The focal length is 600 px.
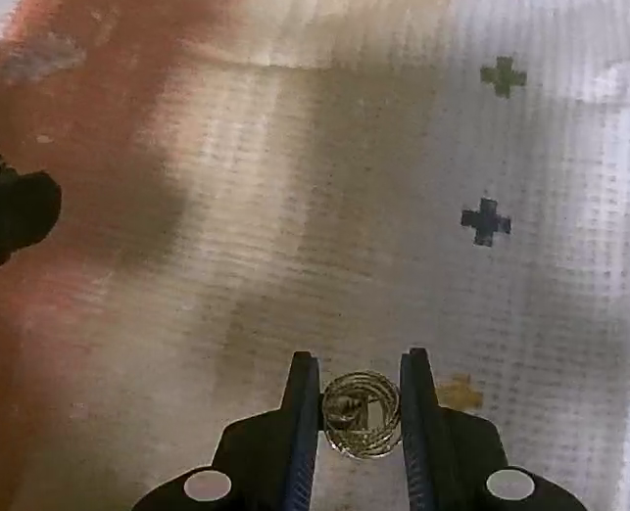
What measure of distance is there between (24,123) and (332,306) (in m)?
0.149

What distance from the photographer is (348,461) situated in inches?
6.73

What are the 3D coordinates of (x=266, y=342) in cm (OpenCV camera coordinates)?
(-1.5, 2.7, 18.6)

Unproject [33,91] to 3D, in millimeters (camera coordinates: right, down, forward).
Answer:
(-121, -68, 231)

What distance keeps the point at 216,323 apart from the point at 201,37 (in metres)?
0.118

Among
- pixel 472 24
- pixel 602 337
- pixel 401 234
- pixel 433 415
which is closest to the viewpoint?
pixel 433 415

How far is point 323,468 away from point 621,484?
0.089 metres

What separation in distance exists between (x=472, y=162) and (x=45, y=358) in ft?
0.527

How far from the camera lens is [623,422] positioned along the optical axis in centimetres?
15.9

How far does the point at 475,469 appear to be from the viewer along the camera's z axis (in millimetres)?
86

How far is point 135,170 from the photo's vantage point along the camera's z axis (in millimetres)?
213

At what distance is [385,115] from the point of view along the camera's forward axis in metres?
0.206

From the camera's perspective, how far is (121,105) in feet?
0.735

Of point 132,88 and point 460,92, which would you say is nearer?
point 460,92

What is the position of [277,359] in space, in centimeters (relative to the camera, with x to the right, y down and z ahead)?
(-1.2, 3.2, 18.4)

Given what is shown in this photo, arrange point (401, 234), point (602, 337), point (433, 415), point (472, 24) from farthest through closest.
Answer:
point (472, 24) → point (401, 234) → point (602, 337) → point (433, 415)

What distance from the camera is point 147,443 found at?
0.180 metres

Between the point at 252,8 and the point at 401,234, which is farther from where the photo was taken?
the point at 252,8

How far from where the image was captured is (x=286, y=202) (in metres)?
0.201

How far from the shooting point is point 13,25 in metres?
0.247

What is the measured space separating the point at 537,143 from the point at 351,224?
7.0 cm

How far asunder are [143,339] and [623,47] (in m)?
0.204

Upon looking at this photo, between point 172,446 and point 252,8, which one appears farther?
point 252,8
